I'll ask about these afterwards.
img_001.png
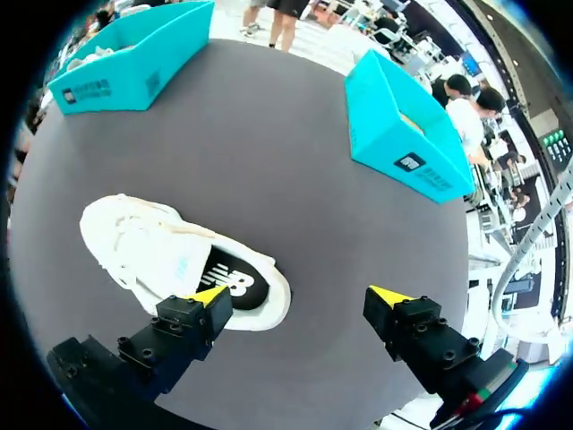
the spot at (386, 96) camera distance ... 25.2 cm.
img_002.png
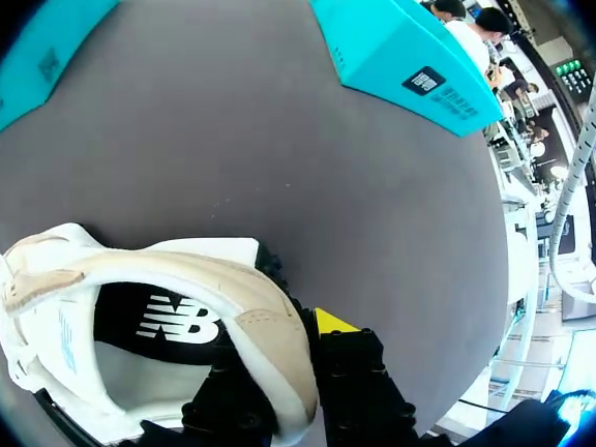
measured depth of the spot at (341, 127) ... 23.2 cm.
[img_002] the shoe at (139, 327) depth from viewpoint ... 10.7 cm.
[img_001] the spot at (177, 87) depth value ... 24.3 cm.
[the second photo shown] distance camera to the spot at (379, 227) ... 23.0 cm.
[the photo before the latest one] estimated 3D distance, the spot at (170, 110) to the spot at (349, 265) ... 41.7 cm.
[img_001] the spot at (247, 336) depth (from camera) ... 21.9 cm.
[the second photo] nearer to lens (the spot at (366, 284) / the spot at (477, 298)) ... The spot at (366, 284).
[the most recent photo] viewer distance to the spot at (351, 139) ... 23.5 cm.
